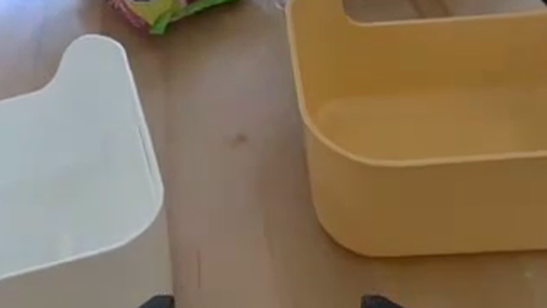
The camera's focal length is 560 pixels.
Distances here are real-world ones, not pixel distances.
The vector from the point at column 506, row 142 to the point at column 11, row 195 has a length of 28.0 centimeters.
The vector from the point at column 16, row 81 to the point at column 183, row 41 has a length of 12.4 centimeters.
The vector from the point at column 113, row 149 to the point at column 159, row 93 has a length of 8.0 centimeters.
